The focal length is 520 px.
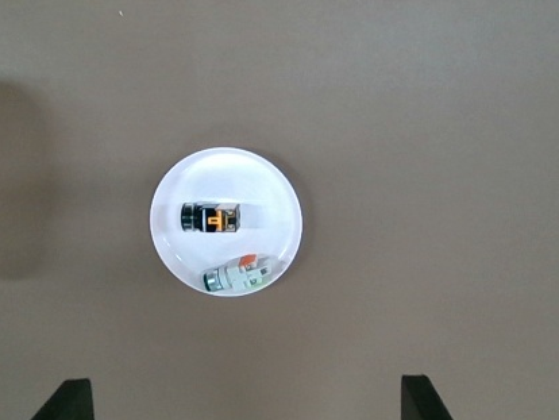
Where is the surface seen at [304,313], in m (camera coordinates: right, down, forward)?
(0.032, 0.132, 0.667)

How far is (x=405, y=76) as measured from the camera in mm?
597

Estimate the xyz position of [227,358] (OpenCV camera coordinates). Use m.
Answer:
(-0.068, 0.194, 0.687)

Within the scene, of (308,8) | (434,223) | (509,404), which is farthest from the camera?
(509,404)

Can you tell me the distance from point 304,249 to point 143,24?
0.328m

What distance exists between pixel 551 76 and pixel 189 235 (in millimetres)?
463

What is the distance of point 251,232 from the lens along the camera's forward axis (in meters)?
0.642

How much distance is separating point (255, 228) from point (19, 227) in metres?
0.304

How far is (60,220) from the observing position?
0.661 metres

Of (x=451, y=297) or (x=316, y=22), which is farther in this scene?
(x=451, y=297)

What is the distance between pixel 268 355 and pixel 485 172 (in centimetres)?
35.5

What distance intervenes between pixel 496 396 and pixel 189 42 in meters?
0.585

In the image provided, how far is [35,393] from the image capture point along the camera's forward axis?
716 mm

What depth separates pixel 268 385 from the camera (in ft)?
2.270

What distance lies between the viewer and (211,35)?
1.974 ft

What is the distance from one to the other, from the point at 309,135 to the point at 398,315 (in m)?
0.252

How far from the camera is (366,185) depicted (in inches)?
24.72

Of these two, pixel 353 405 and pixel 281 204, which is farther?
pixel 353 405

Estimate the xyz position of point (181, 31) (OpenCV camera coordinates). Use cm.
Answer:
(-11.4, -20.8, 60.3)

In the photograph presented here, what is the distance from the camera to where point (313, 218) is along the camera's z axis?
0.641 m

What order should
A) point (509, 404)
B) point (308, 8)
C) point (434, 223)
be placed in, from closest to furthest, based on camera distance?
point (308, 8) < point (434, 223) < point (509, 404)

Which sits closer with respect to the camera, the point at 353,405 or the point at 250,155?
the point at 250,155

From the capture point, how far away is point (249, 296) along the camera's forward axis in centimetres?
66.7
